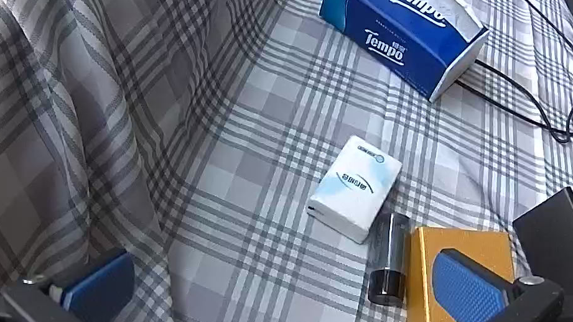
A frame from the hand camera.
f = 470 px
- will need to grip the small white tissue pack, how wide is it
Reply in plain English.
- 5.1 centimetres
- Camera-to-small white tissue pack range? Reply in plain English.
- The camera is 36.0 centimetres from the small white tissue pack.
